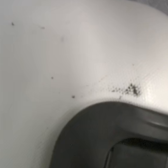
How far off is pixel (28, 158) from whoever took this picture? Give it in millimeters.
95 millimeters from the camera.
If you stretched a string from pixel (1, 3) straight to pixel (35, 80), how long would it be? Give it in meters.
approx 0.041 meters
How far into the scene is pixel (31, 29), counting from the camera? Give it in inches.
I'd say 4.0 inches.
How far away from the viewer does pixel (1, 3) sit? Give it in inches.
Somewhere near 4.4 inches.
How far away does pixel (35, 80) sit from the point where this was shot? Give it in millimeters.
98 millimeters.
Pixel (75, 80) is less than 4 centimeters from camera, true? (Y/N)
N
